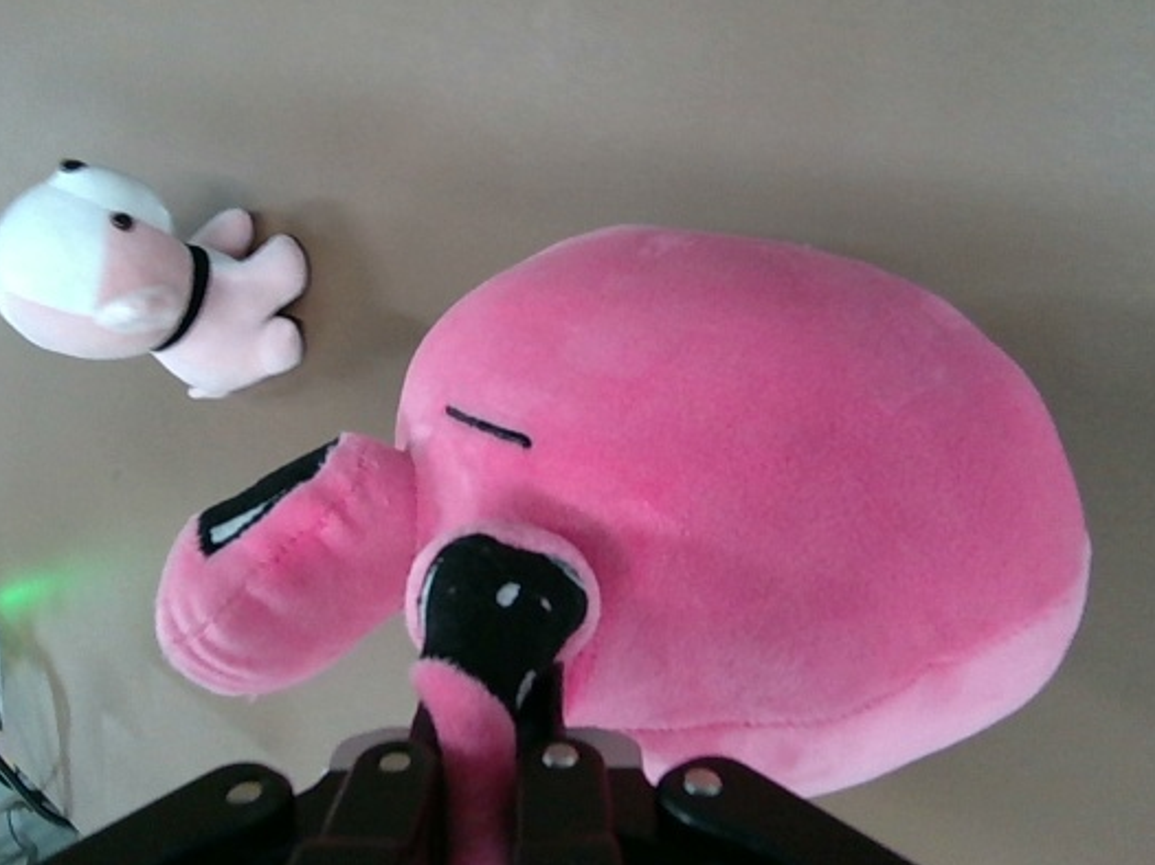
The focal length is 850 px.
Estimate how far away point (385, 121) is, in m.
0.510
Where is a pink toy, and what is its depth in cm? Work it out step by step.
Pixel: (795, 488)
Edges: (200, 682), (1039, 402)
Span in the image = √((1039 − 200)² + (682 − 402)²) = 884 px
Actual span ≈ 18.2 cm
Distance from the camera = focal length × actual span ÷ span in the image = 850 × 18.2 ÷ 884 = 17.5 cm
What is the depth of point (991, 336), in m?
0.346
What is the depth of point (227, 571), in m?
0.155
